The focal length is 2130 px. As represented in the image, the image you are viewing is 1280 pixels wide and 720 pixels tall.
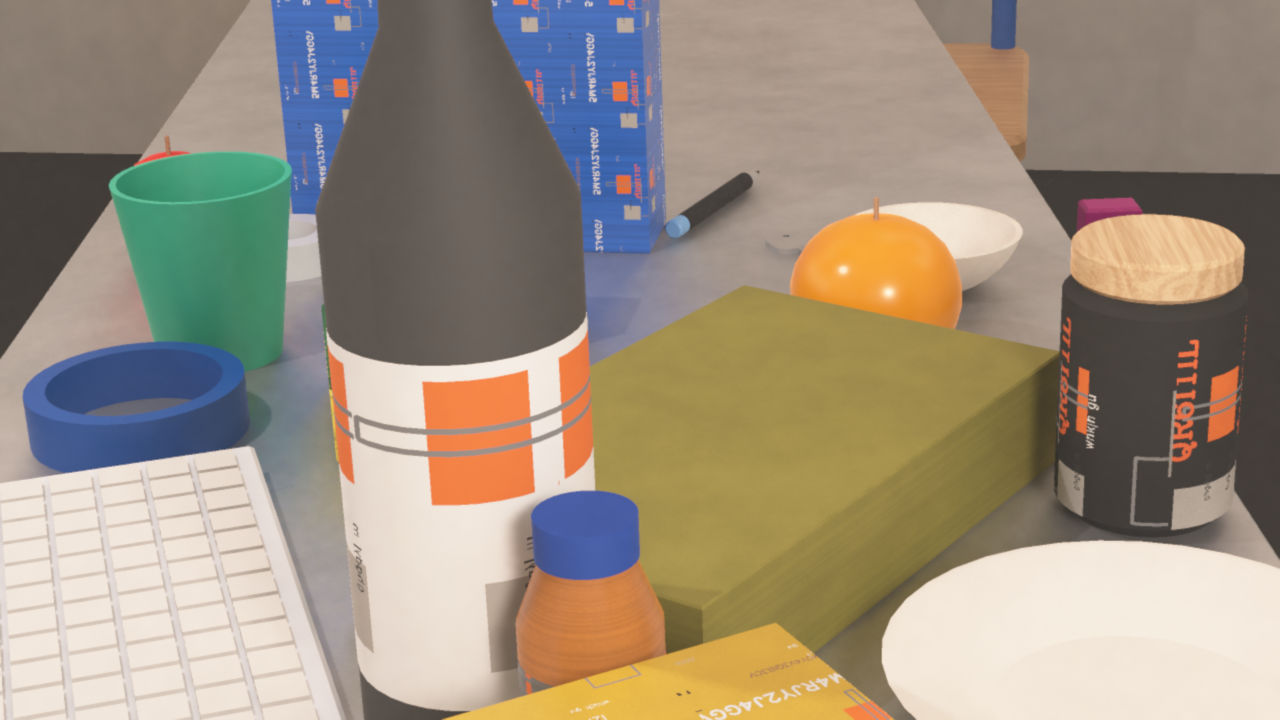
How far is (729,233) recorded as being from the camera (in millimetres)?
1157

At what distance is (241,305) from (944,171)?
462 millimetres

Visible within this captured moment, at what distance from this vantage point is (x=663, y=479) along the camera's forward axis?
29.65 inches

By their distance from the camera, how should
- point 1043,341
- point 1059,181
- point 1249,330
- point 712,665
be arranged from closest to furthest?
point 712,665
point 1043,341
point 1249,330
point 1059,181

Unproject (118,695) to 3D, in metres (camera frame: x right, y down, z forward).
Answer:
(-0.169, 0.109, 0.688)

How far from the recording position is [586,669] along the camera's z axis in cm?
58.7

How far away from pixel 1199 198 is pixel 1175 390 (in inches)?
107.20

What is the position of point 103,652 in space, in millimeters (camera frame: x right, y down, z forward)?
(-181, 98, 715)

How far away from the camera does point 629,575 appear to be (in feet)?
1.938

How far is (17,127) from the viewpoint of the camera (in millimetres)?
3868

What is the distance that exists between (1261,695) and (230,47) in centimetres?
110.7

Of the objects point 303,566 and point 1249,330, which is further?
point 1249,330

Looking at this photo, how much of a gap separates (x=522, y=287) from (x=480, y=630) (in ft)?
0.344

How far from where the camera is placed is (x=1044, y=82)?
351.0 centimetres

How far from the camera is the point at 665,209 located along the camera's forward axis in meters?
1.172

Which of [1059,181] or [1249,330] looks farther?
[1059,181]

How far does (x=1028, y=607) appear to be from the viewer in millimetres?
734
